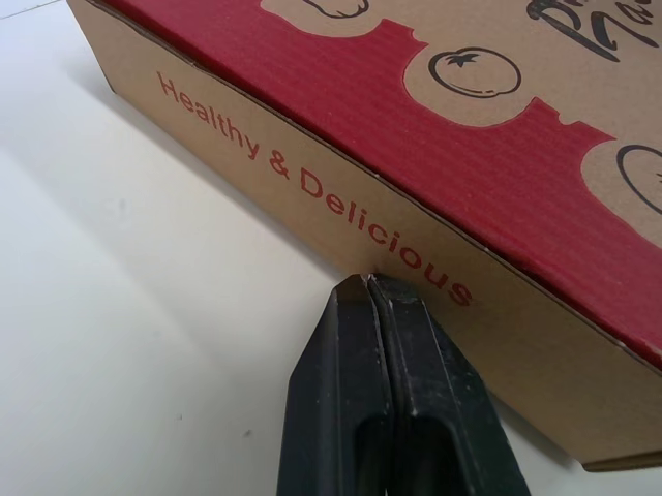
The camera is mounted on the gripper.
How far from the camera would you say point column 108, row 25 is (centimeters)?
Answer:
11.3 cm
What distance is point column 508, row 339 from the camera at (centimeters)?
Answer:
8.1 cm
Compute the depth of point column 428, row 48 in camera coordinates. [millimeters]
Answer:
99 mm
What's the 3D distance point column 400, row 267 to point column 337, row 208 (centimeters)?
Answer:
1.9 cm
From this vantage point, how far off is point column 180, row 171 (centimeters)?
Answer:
14.1 cm
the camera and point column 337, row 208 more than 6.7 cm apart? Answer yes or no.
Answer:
Yes
